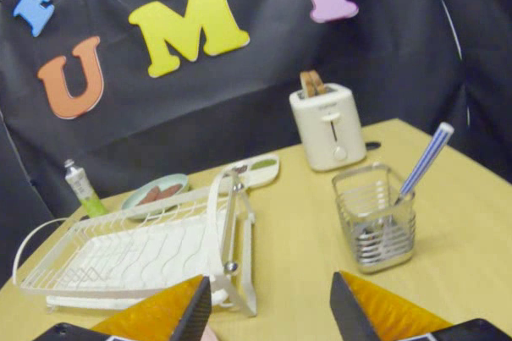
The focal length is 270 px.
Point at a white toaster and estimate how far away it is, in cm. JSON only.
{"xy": [325, 113], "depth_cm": 48.2}
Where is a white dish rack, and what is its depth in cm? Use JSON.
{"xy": [122, 257], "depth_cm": 42.3}
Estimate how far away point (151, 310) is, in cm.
9.7
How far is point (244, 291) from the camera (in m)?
0.279
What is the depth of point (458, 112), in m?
0.753
